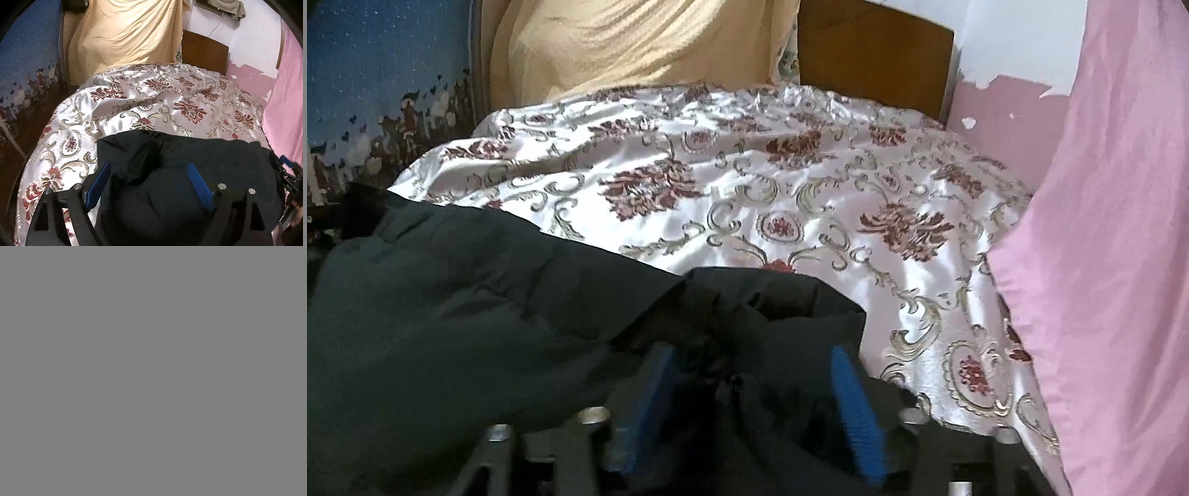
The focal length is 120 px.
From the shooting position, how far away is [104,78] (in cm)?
47.0

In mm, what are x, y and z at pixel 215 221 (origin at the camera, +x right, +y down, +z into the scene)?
(34, 46, 40)

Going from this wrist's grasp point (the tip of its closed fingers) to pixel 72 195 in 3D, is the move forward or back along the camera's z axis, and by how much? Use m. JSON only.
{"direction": "back", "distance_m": 0.073}

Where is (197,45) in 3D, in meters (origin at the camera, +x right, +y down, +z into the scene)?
(0.613, -1.131, 1.111)

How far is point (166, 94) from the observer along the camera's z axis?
1.674 ft

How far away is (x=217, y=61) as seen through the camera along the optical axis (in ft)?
3.979

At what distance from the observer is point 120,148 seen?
0.714ft

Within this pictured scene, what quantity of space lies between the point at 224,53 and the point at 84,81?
1.817m

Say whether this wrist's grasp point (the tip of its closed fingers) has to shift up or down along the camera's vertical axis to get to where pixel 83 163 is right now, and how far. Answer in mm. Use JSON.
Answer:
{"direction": "down", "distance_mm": 36}

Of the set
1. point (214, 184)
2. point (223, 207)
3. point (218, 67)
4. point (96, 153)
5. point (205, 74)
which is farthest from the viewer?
point (218, 67)

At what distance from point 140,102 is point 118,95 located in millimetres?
93

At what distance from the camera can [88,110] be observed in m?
0.347

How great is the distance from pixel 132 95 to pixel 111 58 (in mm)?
646

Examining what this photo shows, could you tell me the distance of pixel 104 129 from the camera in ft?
1.086

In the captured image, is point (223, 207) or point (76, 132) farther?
point (76, 132)

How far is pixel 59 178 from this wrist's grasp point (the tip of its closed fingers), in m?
0.209

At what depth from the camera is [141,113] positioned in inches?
15.68

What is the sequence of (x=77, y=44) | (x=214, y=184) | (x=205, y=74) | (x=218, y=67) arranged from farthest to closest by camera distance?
(x=218, y=67) > (x=205, y=74) > (x=77, y=44) > (x=214, y=184)

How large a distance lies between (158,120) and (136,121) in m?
0.073

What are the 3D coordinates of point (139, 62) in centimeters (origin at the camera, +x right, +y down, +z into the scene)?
(-8.6, -57.6, 83.2)

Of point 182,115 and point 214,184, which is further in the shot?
point 182,115

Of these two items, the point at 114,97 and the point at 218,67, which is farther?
the point at 218,67

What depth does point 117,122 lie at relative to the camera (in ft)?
1.185

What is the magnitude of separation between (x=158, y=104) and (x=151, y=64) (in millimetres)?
647

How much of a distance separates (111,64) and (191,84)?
648 millimetres

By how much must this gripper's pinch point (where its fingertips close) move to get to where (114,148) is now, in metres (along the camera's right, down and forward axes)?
(-0.069, -0.001, 0.089)

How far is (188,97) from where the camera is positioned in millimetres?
578
